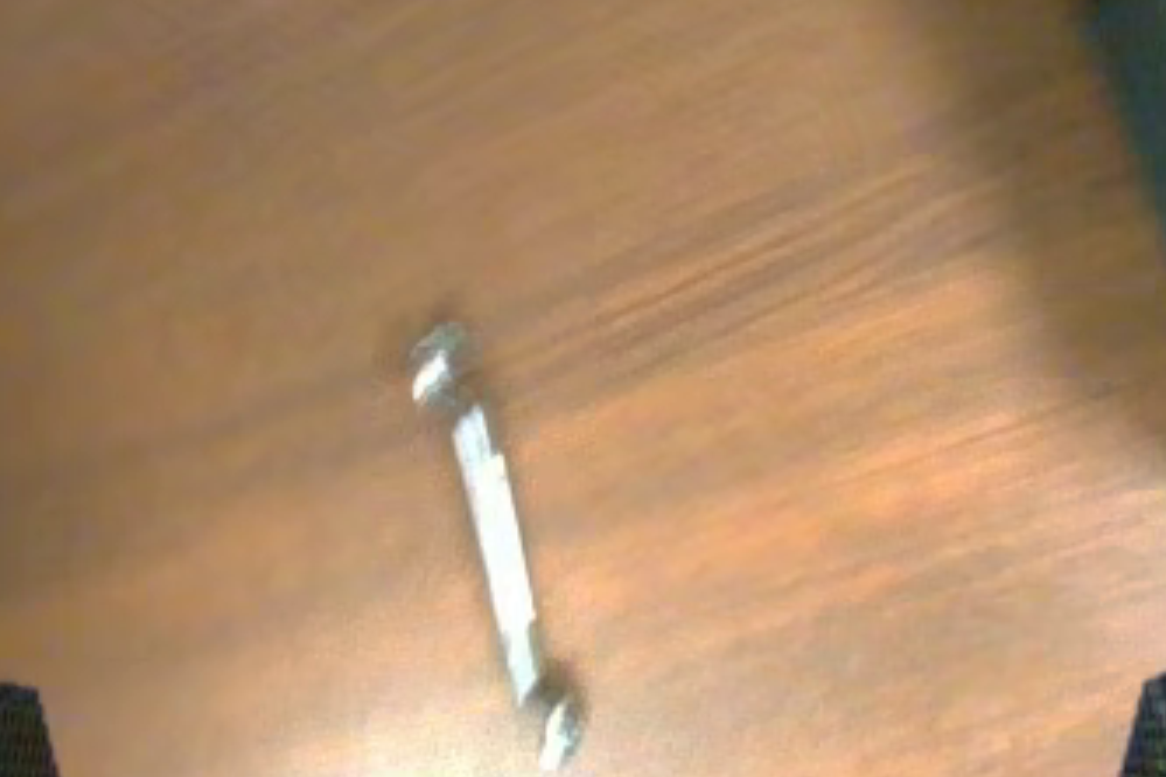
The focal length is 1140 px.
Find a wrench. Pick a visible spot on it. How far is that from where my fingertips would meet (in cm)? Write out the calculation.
Where the fingertips would meet: pixel (586, 741), depth ≈ 9.5 cm
Wrench: pixel (442, 369), depth ≈ 42.5 cm
Ahead = object depth - fingertip depth = 42.5 - 9.5 = 33.0 cm
Right of the fingertips ≈ -5.7 cm
Down from the fingertips ≈ -2.2 cm
Distance = sqrt(ahead^2 + right^2 + down^2) = sqrt(33.0^2 + (-5.7)^2 + (-2.2)^2) = 33.6 cm
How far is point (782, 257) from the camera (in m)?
0.400
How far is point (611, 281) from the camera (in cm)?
41.2
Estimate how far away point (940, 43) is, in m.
0.384
